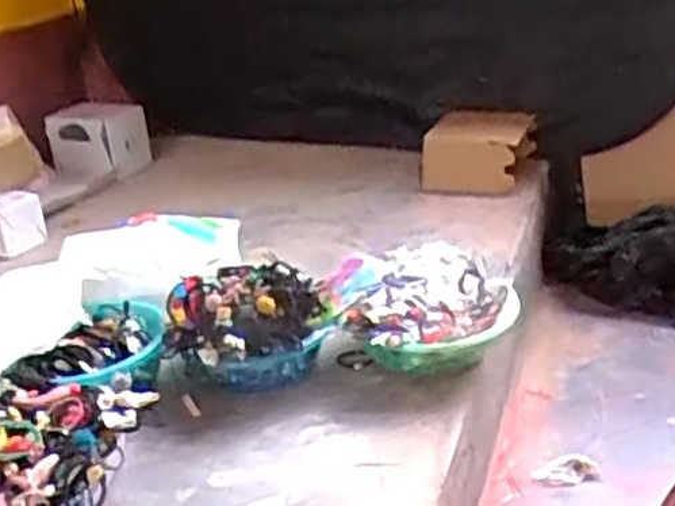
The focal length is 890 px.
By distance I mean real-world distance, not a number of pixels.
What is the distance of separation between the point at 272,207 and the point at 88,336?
0.64 metres

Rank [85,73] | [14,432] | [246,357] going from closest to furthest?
1. [14,432]
2. [246,357]
3. [85,73]

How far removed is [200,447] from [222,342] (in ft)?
0.42

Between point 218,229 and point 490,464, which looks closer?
point 490,464

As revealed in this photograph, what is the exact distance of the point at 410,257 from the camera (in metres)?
1.24

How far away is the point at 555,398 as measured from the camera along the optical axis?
1.44 m

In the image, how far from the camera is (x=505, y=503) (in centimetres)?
121.0

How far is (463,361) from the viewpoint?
1.13 m

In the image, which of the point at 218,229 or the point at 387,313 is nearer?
the point at 387,313

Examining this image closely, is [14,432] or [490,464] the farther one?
[490,464]

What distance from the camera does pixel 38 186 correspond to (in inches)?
73.96

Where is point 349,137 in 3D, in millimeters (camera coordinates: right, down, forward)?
(28, -271, 2081)

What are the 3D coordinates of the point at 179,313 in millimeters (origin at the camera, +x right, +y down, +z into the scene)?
(-203, 77, 1130)

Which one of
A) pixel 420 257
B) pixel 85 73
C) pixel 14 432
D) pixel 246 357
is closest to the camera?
pixel 14 432

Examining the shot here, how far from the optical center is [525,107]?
5.852 ft

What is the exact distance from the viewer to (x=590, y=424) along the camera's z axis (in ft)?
4.49

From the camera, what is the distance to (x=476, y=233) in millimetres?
1659

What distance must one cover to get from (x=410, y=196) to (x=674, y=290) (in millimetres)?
508

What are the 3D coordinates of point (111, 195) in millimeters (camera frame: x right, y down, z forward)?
(-524, -133, 2032)

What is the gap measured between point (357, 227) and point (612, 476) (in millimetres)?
616

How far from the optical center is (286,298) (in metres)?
1.13

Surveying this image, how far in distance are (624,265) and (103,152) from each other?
121.8 cm

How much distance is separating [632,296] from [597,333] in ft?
0.29
